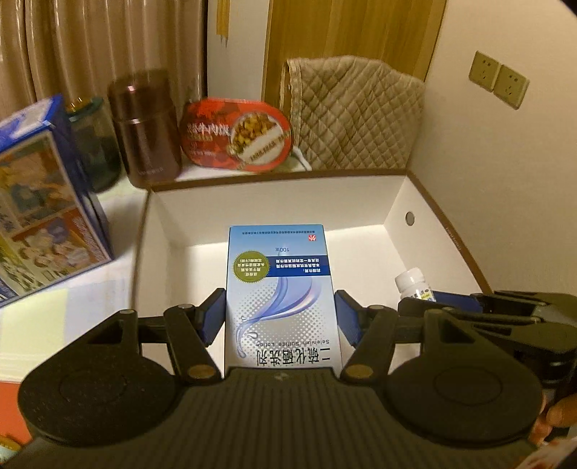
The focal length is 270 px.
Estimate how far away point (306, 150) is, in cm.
58.4
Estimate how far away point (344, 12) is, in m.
0.427
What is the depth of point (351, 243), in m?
0.397
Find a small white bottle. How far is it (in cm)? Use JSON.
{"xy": [411, 284], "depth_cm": 18.7}
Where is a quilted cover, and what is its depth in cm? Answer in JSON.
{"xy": [355, 111], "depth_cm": 56.1}
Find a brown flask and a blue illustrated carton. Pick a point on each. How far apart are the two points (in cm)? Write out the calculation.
Brown flask: at (143, 109), depth ~ 34.5 cm
Blue illustrated carton: at (281, 315), depth ~ 13.0 cm
Gap across the image ~ 30.9 cm
Depth gap = 34.5 - 13.0 = 21.5 cm
Straight-line distance = sqrt(gap across the image**2 + depth gap**2) = sqrt(30.9**2 + 21.5**2) = 37.6 cm
